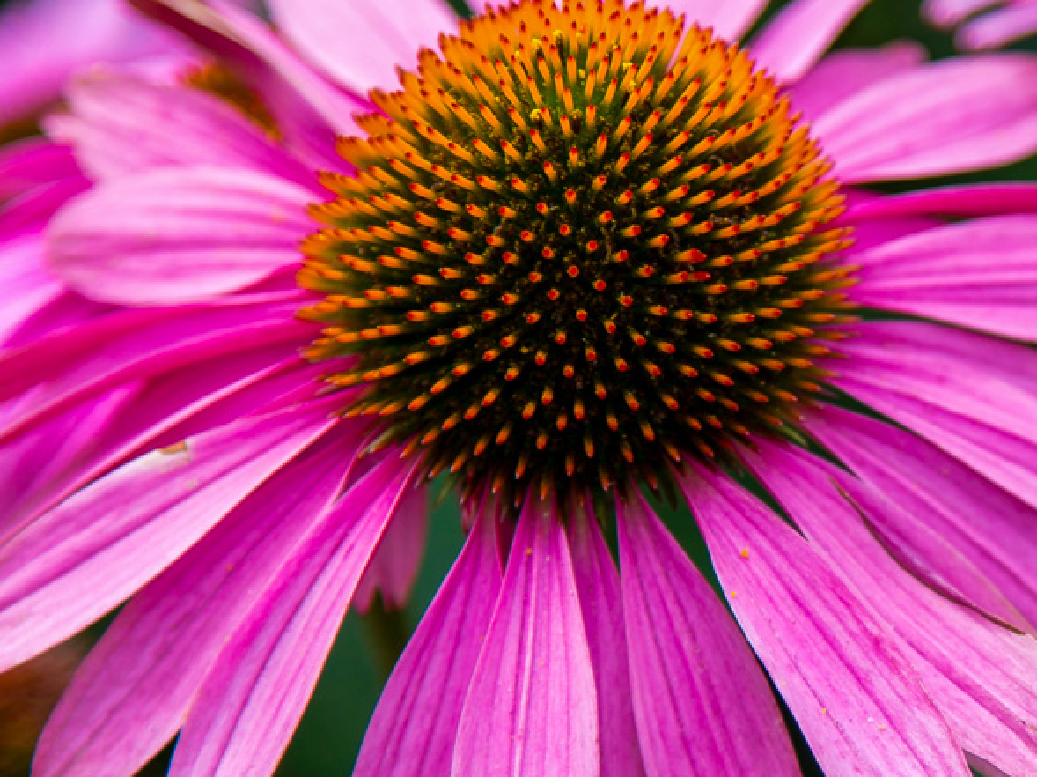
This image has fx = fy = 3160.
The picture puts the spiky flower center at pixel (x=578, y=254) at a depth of 8.8 in.
